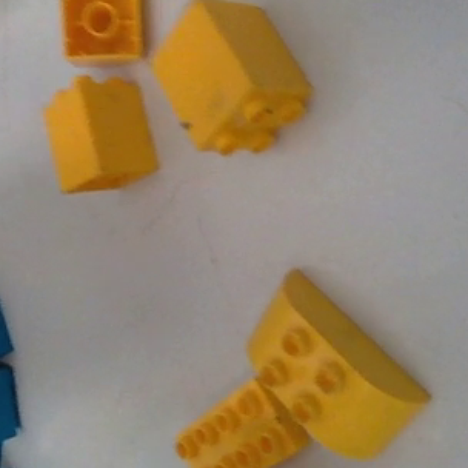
Q: Exchanging the yellow brick at pixel x=342, y=388 with the yellow lego at pixel x=225, y=70, does the yellow brick at pixel x=342, y=388 travel toward the image's right or left side?
A: Left.
Q: Keeping the yellow brick at pixel x=342, y=388 visible while masking the yellow lego at pixel x=225, y=70, from which side of the image should a card slide in: right or left?
A: Left.
